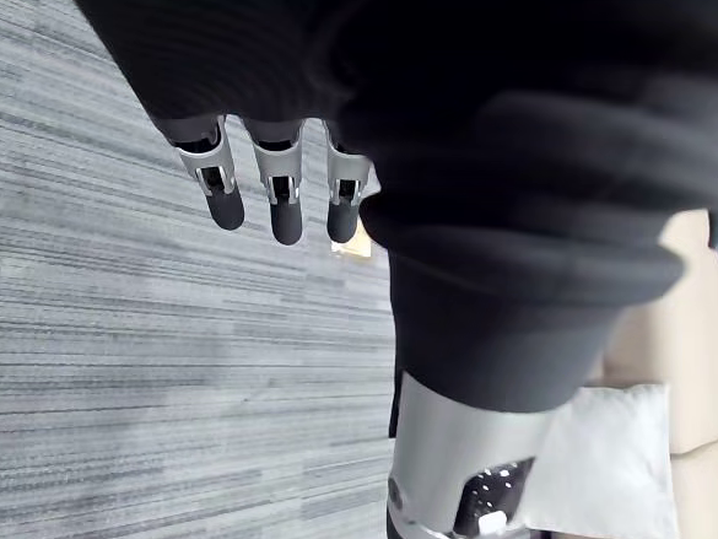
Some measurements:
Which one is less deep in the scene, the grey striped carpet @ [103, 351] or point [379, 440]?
the grey striped carpet @ [103, 351]
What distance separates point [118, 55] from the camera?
67 millimetres
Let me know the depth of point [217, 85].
72 millimetres
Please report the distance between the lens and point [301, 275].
701 millimetres
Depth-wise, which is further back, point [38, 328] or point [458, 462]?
point [38, 328]
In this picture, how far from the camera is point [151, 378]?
528 millimetres
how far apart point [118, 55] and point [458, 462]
94 millimetres
